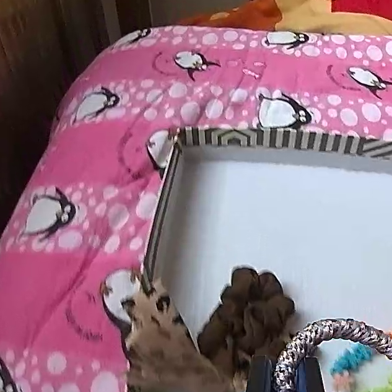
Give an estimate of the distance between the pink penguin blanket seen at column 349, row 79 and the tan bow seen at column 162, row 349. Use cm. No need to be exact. It's about 34 centimetres.
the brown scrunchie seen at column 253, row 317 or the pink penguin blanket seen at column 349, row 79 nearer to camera Should be the brown scrunchie.
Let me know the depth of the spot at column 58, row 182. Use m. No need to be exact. 0.32 metres.
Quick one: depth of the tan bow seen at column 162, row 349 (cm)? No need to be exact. Close to 17 centimetres.
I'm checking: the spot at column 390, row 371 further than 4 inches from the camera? yes
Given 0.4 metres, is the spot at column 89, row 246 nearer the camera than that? yes
